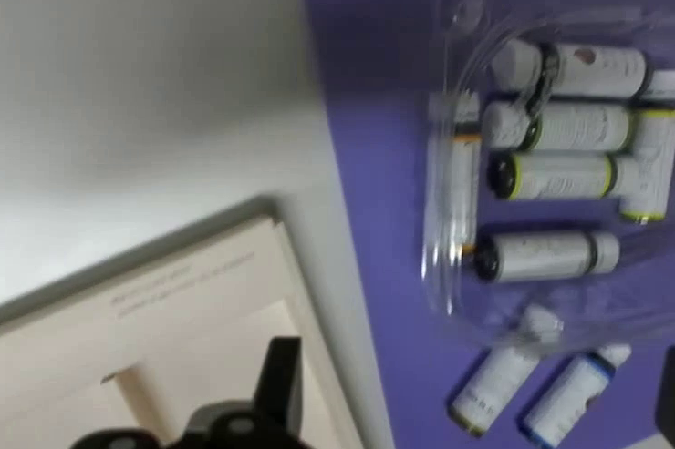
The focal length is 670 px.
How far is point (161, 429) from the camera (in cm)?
33.1
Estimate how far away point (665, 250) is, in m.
0.402
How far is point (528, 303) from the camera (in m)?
0.374
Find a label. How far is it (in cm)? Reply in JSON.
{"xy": [600, 72], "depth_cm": 32.5}
